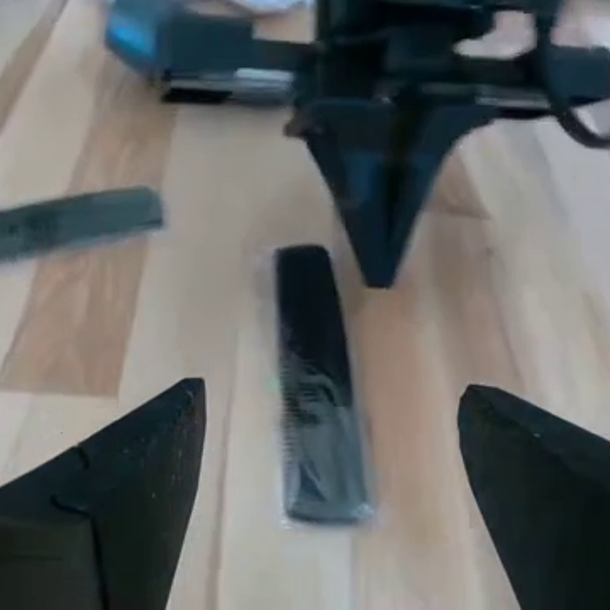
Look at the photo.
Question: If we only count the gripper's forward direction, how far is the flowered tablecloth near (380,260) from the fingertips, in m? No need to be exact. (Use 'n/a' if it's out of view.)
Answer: n/a

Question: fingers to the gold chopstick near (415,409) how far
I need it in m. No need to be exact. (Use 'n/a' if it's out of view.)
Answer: n/a

Question: Point to a comb, then give the depth in m. (Use 'n/a' if it's out of view.)
Answer: (321,382), 0.22 metres

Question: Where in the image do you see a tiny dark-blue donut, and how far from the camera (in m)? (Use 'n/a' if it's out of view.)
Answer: n/a

